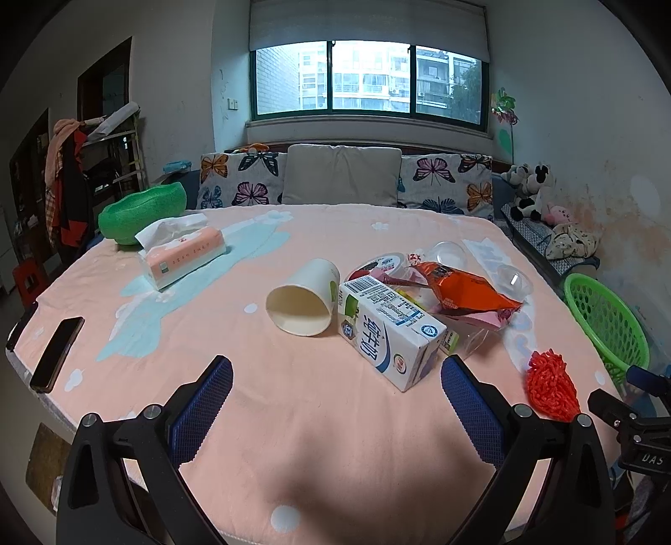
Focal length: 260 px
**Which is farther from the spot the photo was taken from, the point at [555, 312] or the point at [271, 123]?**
Of the point at [555, 312] and the point at [271, 123], the one farther from the camera is the point at [271, 123].

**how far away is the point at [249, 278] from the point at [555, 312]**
From the point at [555, 312] to the point at [249, 278] it is 19.9 in.

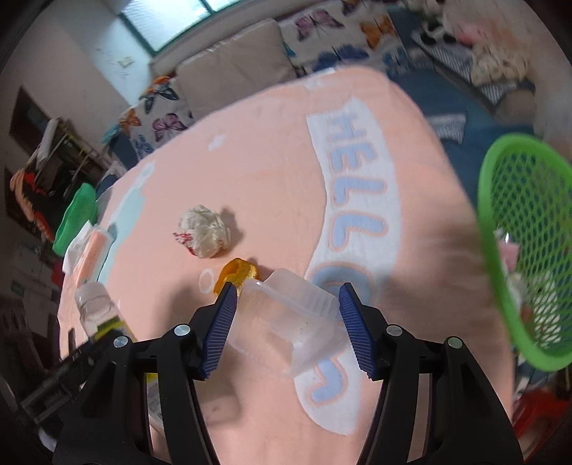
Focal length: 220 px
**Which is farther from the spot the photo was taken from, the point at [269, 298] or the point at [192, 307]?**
Of the point at [269, 298] and the point at [192, 307], the one farther from the camera is the point at [192, 307].

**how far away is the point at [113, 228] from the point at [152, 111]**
From the point at [152, 111] to the point at [113, 228] it is 34.2 in.

